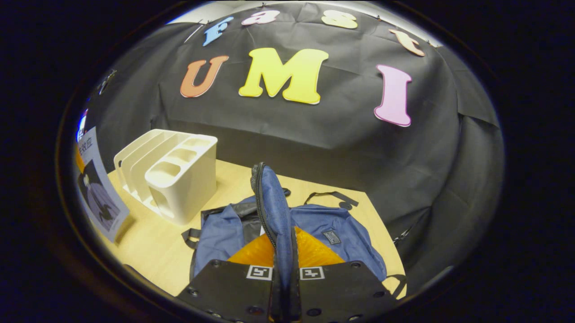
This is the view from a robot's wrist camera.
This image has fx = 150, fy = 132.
what is distance of the schoolbag at [332, 233] to the camera
Options: 0.502 m | 0.315 m
=> 0.315 m
Length of the straight line joining pixel [257, 234] and the schoolbag at [332, 233]?
Options: 0.042 m | 0.189 m | 0.020 m | 0.089 m
=> 0.189 m
Compare the depth of pixel [348, 90] and pixel [224, 236]; which is closer to the camera?
Options: pixel [348, 90] | pixel [224, 236]
=> pixel [224, 236]
please estimate depth for pixel [202, 101]
Options: 0.560 m | 0.257 m | 0.379 m | 0.825 m
=> 0.560 m
closer to camera: pixel [257, 234] or pixel [357, 137]?
Options: pixel [357, 137] | pixel [257, 234]
=> pixel [257, 234]
Pixel [355, 186] — depth?
Options: 0.308 m | 0.620 m
=> 0.620 m
